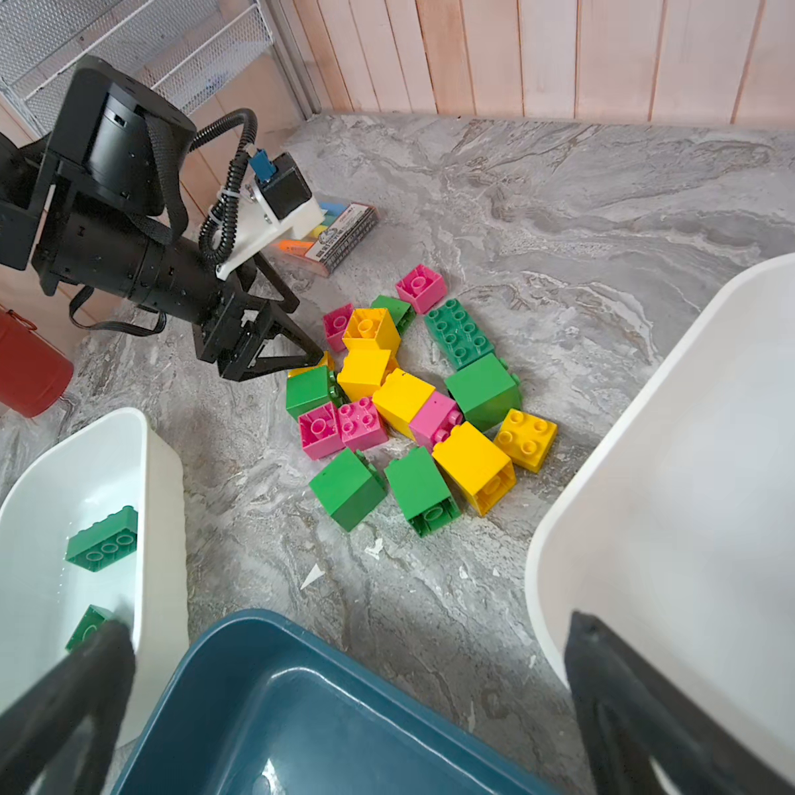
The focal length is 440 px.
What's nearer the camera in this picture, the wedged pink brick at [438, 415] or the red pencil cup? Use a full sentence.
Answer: Between the wedged pink brick at [438, 415] and the red pencil cup, the one that comes first in depth is the wedged pink brick.
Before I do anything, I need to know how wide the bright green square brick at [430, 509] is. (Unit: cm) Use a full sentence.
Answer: For the bright green square brick at [430, 509], the width is 3.2 cm.
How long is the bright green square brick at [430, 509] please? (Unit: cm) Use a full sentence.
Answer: The span of the bright green square brick at [430, 509] along its longest direction is 5.0 cm.
